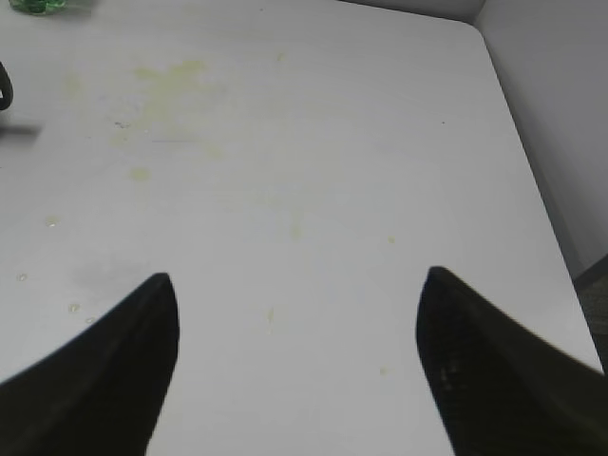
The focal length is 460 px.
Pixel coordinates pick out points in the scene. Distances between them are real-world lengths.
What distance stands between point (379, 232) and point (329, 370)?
0.418 feet

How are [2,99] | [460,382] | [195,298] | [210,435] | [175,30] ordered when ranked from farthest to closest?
[175,30] → [2,99] → [195,298] → [210,435] → [460,382]

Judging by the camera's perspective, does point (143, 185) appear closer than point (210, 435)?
No

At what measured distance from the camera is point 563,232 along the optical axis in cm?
46.1

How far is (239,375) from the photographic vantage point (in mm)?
301

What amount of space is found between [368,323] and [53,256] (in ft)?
0.752

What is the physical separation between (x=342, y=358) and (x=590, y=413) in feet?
0.871

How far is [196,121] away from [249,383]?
0.817 ft

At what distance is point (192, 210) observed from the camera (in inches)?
14.77

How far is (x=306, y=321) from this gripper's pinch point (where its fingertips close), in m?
0.216

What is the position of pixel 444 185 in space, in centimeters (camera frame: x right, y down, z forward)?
(12.9, -2.3, 43.6)

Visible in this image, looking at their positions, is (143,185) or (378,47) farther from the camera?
(378,47)

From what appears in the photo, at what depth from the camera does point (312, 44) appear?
1.812ft

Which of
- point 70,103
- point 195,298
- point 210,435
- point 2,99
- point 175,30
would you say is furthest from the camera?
point 175,30

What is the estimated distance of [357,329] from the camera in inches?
13.13

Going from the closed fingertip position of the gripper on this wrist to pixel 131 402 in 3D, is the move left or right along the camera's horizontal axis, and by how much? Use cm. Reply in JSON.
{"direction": "left", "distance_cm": 3.2}

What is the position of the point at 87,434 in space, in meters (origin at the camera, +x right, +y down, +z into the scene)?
(-0.033, 0.034, 0.071)

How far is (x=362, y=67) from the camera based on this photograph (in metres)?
0.537

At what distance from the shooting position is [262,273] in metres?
0.349

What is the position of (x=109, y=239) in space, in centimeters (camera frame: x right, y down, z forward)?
(-14.5, 2.2, 34.8)

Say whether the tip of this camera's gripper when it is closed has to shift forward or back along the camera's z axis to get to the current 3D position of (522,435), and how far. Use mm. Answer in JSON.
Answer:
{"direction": "back", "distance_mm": 48}

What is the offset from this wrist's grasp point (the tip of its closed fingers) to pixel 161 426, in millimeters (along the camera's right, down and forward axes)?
(-84, 101, 155)

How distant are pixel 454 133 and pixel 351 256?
0.668 ft

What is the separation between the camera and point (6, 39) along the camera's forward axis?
472 millimetres

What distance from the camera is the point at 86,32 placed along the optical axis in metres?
0.497

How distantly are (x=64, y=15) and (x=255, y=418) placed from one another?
0.468 m

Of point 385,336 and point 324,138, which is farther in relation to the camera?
point 324,138
